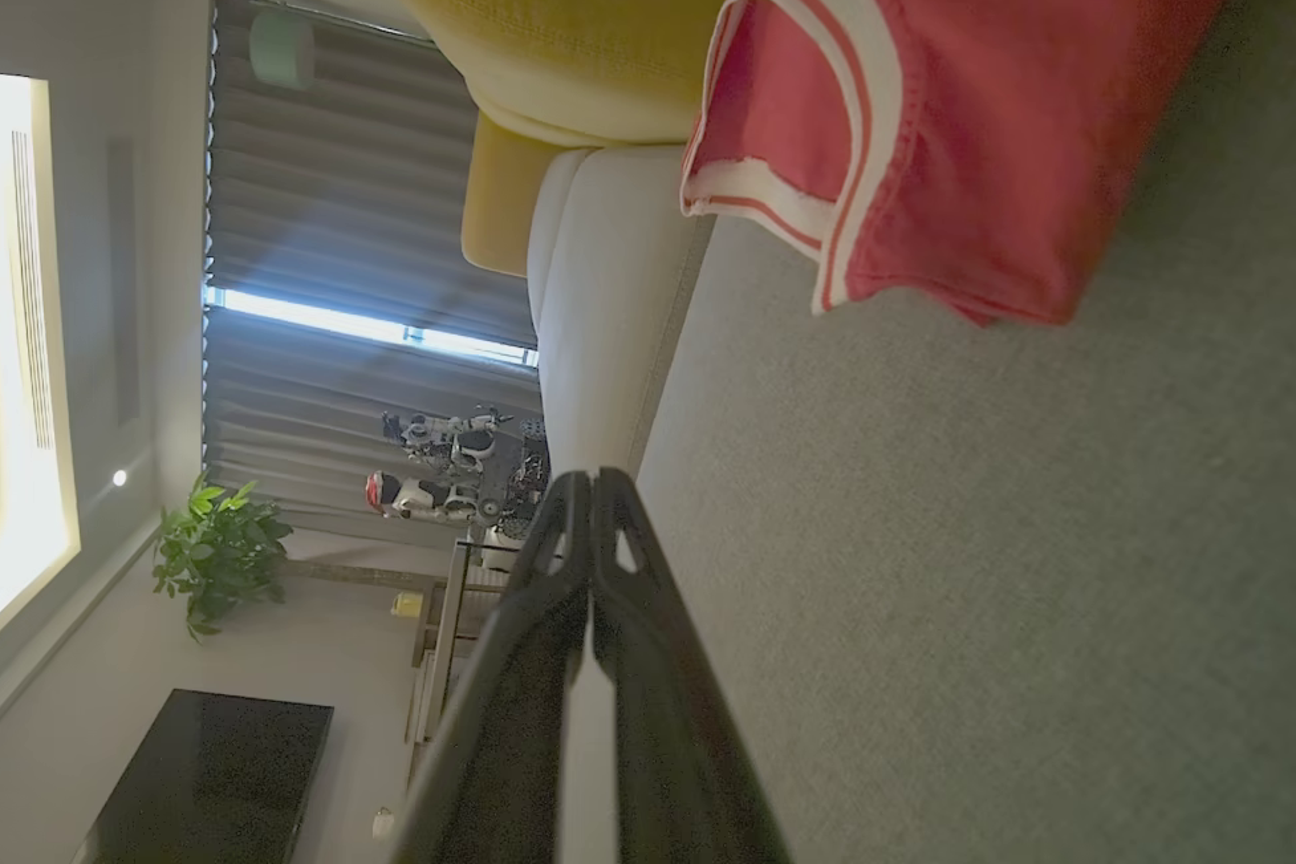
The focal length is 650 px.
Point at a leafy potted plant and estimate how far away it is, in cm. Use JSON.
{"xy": [216, 550], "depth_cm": 342.2}
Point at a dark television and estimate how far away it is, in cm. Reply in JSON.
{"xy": [204, 806], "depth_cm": 249.8}
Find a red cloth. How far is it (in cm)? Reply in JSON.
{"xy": [953, 45], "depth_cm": 14.1}
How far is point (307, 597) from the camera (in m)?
3.66
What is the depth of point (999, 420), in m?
0.17
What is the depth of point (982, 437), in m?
0.17
